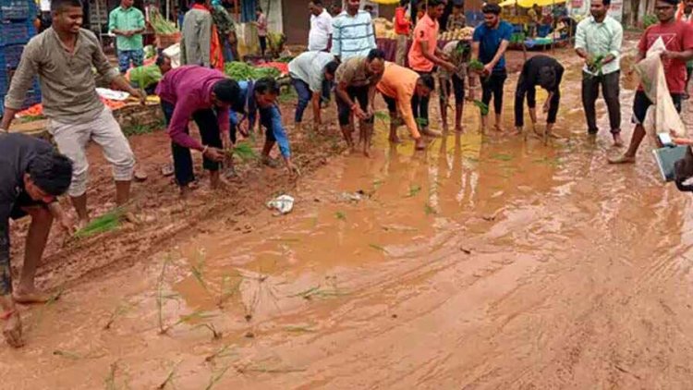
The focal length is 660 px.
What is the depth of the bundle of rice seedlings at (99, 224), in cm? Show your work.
Opposite edges: (75, 236), (124, 212)
Real span ≈ 37.2 cm
Span in the image = √((124 - 75)² + (236 - 212)²) = 55 px
Distance = focal length · real span / span in the image = 660 · 37.2 / 55 = 446.4 cm
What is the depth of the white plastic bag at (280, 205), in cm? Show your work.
Opposite edges: (266, 203), (294, 203)
Real span ≈ 22.6 cm
Span in the image = 294 - 266 = 28 px
Distance = focal length · real span / span in the image = 660 · 22.6 / 28 = 532.7 cm
